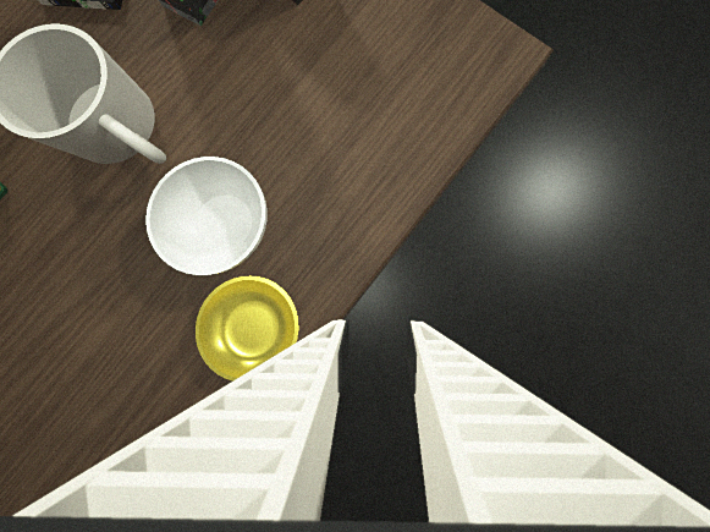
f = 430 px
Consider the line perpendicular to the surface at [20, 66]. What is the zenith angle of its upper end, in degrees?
86 degrees
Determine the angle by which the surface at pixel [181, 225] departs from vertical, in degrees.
41 degrees
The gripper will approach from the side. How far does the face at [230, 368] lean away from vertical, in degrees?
38 degrees
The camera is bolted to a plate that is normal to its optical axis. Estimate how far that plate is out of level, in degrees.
7 degrees
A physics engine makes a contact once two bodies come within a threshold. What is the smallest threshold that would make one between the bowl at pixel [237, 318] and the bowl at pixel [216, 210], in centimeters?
0.9 cm
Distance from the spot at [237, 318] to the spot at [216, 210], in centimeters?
9.2 cm
